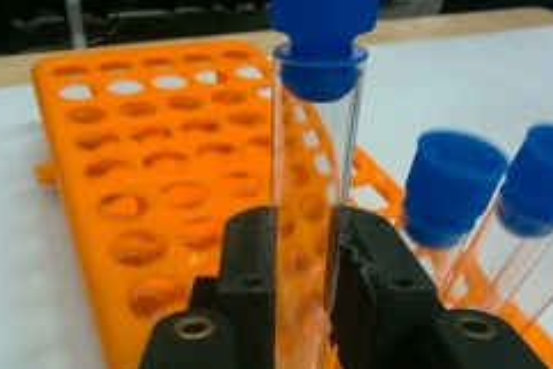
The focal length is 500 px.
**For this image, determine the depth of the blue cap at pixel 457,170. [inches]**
3.3 in from the camera.

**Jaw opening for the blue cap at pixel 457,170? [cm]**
My estimate is 1.4 cm.

